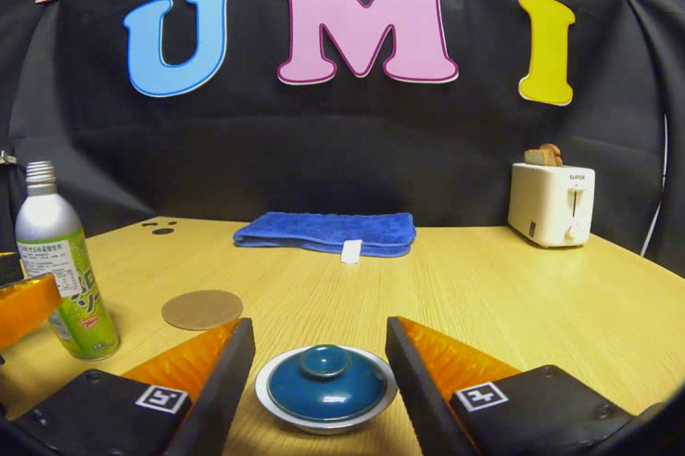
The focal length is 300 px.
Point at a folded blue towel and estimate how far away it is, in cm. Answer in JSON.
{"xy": [326, 231], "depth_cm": 61.5}
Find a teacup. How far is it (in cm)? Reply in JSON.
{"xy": [326, 388], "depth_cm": 12.1}
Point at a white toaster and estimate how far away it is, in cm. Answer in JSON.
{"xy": [551, 204], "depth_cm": 41.7}
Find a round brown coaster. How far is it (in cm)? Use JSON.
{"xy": [201, 310], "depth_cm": 29.9}
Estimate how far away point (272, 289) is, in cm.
38.0
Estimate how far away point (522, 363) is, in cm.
17.1
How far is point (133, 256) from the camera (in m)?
0.472
